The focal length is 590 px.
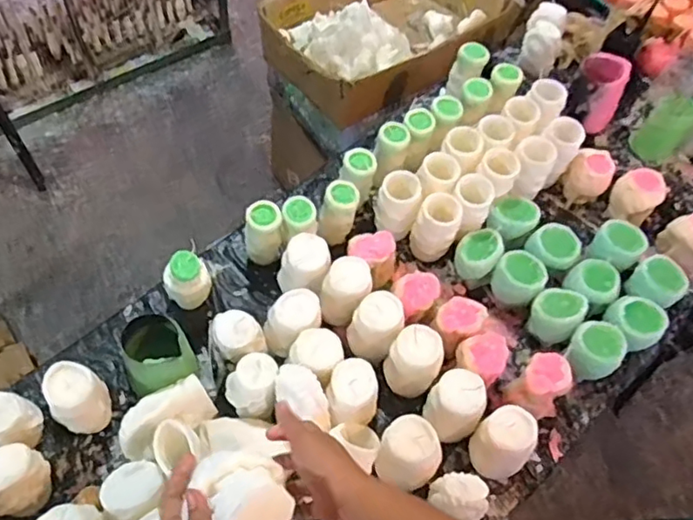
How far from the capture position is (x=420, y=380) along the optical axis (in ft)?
2.547

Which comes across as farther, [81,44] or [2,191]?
[81,44]

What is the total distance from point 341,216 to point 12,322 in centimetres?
106.6

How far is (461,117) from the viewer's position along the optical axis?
98.6cm

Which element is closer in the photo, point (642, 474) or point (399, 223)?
point (399, 223)

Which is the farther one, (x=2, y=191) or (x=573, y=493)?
(x=2, y=191)

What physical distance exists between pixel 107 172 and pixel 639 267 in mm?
1484

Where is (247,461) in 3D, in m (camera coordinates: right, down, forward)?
(-0.088, 0.180, 0.511)

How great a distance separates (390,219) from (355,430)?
329 millimetres

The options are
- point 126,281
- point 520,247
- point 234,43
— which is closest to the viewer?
point 520,247

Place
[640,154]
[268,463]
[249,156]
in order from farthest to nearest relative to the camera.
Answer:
[249,156], [640,154], [268,463]

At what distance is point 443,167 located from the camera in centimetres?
92.0

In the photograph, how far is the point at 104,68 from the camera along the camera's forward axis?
195.7 cm

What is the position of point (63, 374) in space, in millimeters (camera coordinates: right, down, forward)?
(-337, 136, 674)

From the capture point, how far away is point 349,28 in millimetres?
1223

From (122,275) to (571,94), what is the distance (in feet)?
3.936

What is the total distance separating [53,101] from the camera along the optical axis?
189.0cm

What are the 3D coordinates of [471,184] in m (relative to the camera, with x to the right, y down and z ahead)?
(0.180, -0.108, 0.898)

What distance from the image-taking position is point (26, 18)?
6.189 feet

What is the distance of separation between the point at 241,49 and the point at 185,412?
165.1 cm

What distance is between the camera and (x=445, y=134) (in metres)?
0.986

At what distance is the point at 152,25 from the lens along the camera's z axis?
2008 millimetres

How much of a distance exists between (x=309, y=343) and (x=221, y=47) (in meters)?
1.636
